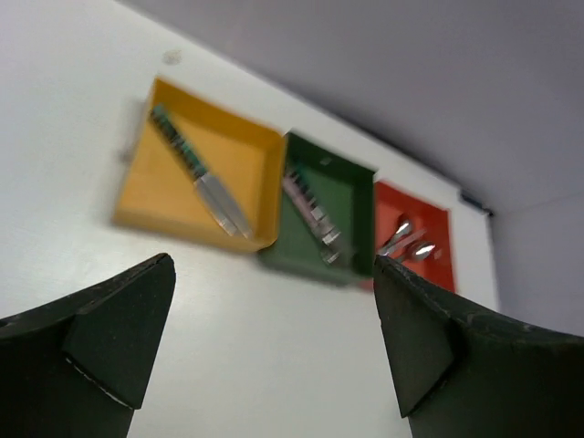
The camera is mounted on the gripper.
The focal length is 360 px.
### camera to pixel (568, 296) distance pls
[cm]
about 76.7 centimetres

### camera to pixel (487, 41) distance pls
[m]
about 0.515 metres

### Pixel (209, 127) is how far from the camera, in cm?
about 53.2 centimetres

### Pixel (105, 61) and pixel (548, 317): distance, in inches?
about 38.6 inches

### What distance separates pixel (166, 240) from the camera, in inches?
about 17.9 inches

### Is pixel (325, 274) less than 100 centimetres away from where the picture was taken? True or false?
true

